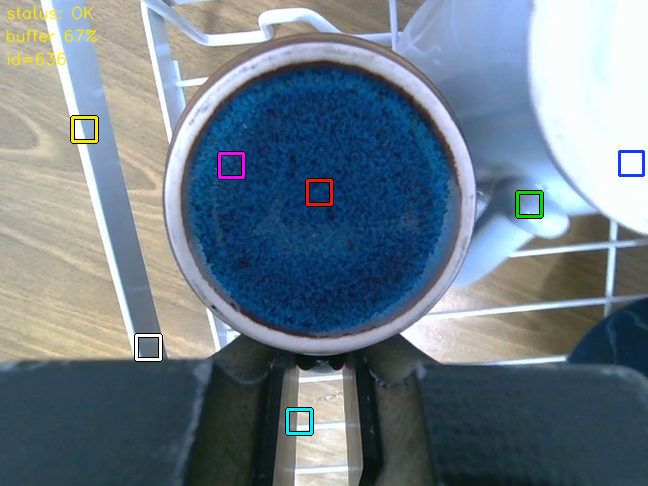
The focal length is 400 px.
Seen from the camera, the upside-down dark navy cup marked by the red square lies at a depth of 3.1 inches.
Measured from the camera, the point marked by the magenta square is 3.1 inches away.
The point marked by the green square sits 3.4 inches from the camera.
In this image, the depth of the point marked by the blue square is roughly 2.3 inches.
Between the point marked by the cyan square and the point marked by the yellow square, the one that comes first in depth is the point marked by the yellow square.
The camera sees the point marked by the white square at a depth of 4.4 inches.
